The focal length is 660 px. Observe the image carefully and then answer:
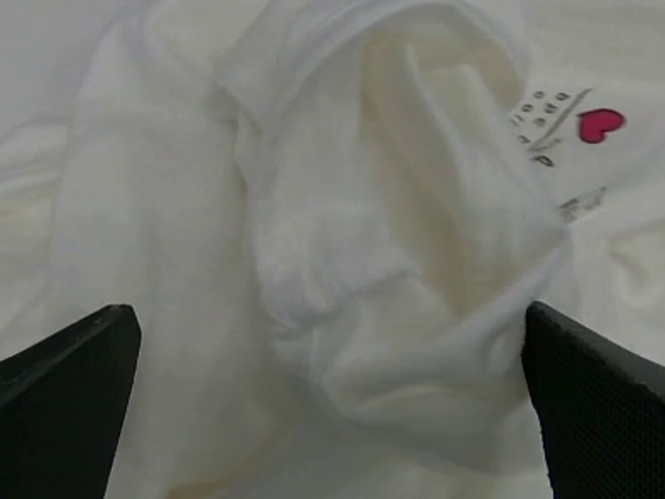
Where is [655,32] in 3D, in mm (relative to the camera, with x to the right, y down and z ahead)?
(91, -61, 185)

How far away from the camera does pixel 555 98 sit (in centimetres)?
19.1

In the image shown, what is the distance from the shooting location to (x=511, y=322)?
0.447 ft

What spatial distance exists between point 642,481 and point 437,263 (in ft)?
0.198

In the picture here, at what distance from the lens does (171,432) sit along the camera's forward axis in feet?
0.515

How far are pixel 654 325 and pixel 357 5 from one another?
14.0 cm

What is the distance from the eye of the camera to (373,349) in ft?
0.438

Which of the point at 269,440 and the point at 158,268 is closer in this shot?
the point at 269,440

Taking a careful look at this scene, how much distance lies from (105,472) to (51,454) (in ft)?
0.091

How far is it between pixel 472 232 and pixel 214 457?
79 millimetres

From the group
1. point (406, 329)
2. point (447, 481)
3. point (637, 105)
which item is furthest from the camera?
point (637, 105)

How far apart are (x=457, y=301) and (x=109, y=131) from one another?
120 millimetres

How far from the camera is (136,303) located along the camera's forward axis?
16.9 cm

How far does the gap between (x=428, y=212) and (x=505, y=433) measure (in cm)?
5.2

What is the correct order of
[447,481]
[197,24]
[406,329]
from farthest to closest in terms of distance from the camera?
[197,24], [447,481], [406,329]

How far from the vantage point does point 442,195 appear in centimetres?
14.2

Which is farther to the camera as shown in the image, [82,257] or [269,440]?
[82,257]

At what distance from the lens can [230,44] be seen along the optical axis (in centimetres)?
20.8

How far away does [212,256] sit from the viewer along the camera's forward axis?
0.575 feet

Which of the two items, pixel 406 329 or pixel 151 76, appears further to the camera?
pixel 151 76

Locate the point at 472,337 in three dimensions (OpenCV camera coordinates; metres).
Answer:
(0.028, 0.018, 0.134)

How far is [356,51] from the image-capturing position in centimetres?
14.2

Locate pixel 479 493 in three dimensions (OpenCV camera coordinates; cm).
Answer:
(3.7, 6.1, 16.8)
